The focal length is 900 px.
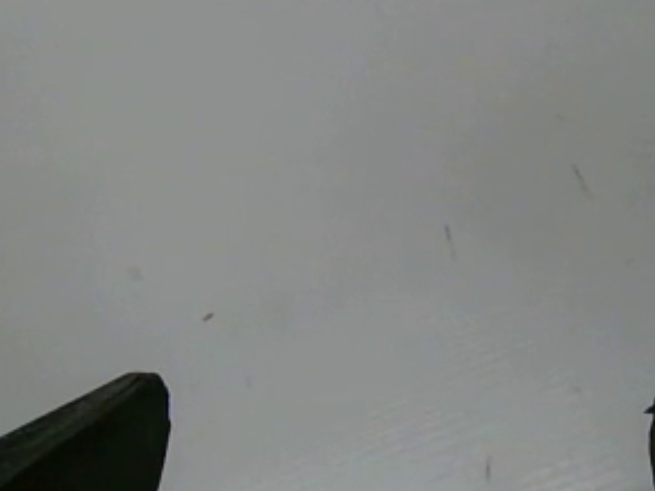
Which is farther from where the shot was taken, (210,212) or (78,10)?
(78,10)

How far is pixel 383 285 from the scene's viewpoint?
40.5cm

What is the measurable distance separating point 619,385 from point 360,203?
145 millimetres

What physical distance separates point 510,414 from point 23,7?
1.150ft

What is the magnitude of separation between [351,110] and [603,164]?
0.12 meters

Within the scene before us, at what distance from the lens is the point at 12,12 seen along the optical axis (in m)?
0.52

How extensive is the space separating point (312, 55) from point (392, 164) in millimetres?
75

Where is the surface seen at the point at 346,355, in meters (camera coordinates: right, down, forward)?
(0.009, 0.049, 0.399)

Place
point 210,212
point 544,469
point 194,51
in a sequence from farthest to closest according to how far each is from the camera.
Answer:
1. point 194,51
2. point 210,212
3. point 544,469

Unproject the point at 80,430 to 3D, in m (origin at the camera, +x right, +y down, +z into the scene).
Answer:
(-0.032, 0.025, 0.122)

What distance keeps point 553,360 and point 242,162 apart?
0.18 meters

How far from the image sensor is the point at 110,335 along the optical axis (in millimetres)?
439

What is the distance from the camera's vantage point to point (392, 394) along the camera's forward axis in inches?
15.24

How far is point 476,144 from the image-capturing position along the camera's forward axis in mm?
413

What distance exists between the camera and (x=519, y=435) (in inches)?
14.35

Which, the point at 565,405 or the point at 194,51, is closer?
the point at 565,405

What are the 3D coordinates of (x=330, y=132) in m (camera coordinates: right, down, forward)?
(0.003, -0.054, 0.439)

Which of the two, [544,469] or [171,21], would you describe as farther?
[171,21]

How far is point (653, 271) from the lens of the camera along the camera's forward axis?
369 millimetres

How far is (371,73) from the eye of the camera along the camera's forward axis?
442 mm

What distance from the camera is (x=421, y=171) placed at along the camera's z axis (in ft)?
1.37

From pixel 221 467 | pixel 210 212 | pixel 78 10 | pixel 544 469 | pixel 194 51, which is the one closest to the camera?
pixel 544 469

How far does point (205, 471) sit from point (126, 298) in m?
0.10
